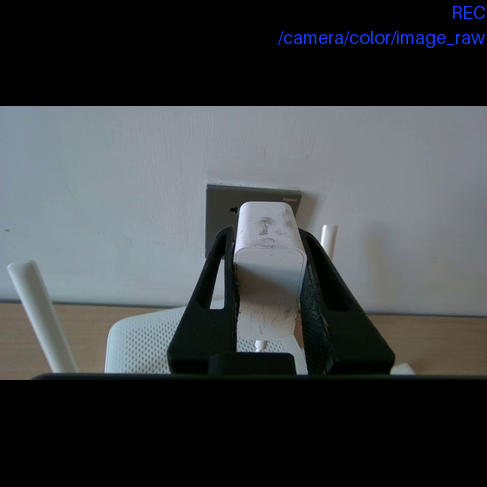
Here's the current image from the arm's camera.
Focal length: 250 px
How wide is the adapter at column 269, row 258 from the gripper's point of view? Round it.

3 centimeters

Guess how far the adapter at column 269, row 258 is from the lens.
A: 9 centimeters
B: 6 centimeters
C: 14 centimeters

A: 9 centimeters

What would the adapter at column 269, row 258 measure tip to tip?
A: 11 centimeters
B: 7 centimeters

B: 7 centimeters

